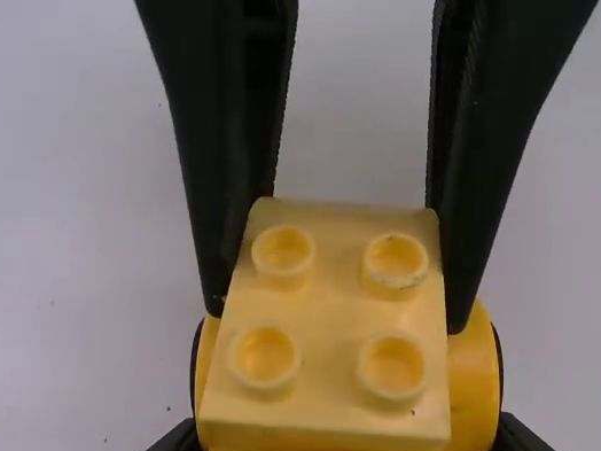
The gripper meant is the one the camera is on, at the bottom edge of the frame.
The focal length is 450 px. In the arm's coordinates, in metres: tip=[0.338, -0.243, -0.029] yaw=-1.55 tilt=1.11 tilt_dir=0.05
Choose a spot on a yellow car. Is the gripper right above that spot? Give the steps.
Yellow car: at (471, 385)
Spot straight below the gripper: (345, 442)
Gap right in the image ≈ 0.023 m
Gap up in the image ≈ 0.003 m
Image right, in the arm's axes = (cos(yaw), sin(yaw)) = (cos(-1.55), sin(-1.55)) = (0.021, -1.000)
Image up, in the arm's axes = (-sin(yaw), cos(yaw)) = (1.000, 0.021)
Move = gap right * image right + gap up * image up = 0.023 * (0.021, -1.000) + 0.003 * (1.000, 0.021) = (0.003, -0.023) m
New position = tip + move = (0.338, -0.243) + (0.003, -0.023) = (0.341, -0.266) m
Distance to move = sqrt(0.003^2 + (-0.023)^2) = 0.023 m
Lined up (within 0.02 m)? 0.023 >= 0.02, so no
